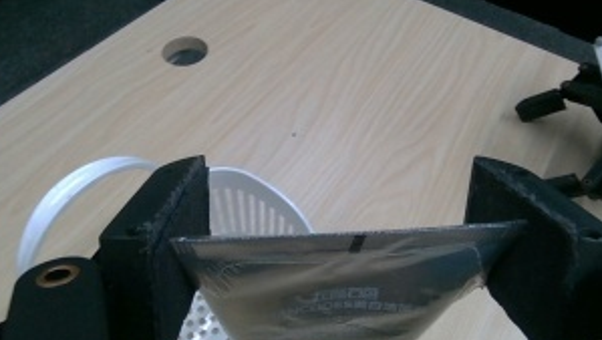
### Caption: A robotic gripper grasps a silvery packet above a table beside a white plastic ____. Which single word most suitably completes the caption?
Basket

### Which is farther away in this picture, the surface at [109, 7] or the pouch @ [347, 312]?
The surface at [109, 7].

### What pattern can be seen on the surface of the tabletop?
Light wood grain

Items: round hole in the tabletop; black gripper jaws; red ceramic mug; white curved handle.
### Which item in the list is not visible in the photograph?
The red ceramic mug

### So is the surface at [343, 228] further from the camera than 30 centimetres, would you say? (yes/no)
Yes.

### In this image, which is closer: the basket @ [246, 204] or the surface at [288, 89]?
The basket @ [246, 204].

